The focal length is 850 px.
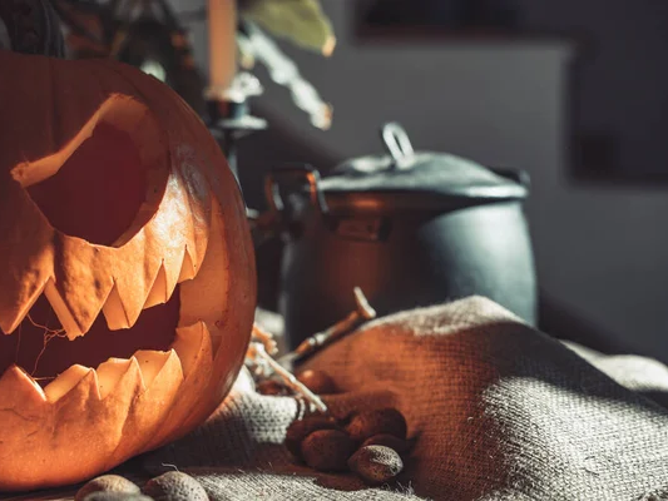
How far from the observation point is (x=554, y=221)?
3479mm

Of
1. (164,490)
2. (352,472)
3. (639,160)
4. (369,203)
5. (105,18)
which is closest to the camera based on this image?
(164,490)

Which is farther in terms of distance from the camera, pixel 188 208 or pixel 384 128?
pixel 384 128

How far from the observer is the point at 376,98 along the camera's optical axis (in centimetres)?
333

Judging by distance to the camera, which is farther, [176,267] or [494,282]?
[494,282]

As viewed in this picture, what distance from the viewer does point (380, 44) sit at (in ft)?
10.9

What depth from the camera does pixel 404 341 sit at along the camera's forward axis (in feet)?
2.97

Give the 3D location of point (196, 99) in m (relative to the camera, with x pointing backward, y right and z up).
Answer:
(-1.40, -0.23, 0.25)

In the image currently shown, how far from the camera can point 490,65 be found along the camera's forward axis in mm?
3421

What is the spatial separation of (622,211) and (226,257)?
296cm

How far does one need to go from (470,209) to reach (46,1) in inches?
22.5

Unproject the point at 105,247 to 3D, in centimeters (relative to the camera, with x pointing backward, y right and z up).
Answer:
(-66, -18, 0)

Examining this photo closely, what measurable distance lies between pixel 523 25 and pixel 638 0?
577mm

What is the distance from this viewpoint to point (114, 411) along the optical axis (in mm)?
680

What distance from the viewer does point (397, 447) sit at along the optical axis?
0.78 m

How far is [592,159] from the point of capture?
3664 millimetres

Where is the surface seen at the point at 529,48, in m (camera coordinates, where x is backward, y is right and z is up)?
(-3.42, 0.78, 0.81)

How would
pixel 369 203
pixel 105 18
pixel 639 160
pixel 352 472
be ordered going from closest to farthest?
1. pixel 352 472
2. pixel 369 203
3. pixel 105 18
4. pixel 639 160

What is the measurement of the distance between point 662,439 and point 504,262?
400 millimetres

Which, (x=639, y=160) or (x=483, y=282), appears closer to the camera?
(x=483, y=282)

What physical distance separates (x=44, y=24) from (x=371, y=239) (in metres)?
0.48

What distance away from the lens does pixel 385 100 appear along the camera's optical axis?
11.0 feet

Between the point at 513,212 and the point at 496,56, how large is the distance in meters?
2.42
